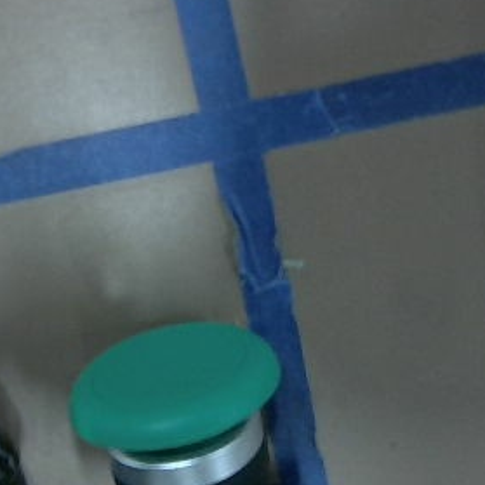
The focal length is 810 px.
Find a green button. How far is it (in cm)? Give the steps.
Location: (169, 388)
Edge pixels: (72, 414), (275, 358)
Apparent size = sqrt((275 - 72)**2 + (414 - 358)**2) = 211 px
True size ~ 3.8 cm
Distance = focal length * true size / apparent size = 810 * 3.8 / 211 = 14.6 cm
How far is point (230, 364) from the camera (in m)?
0.148
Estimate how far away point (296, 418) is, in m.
0.172
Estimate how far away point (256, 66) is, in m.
0.155
